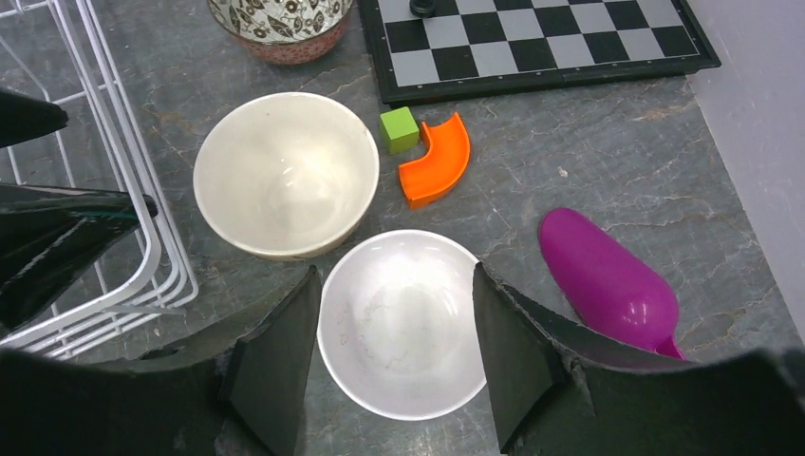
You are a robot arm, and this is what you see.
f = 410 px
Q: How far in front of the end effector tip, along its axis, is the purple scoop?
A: About 68mm
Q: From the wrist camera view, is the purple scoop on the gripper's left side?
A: No
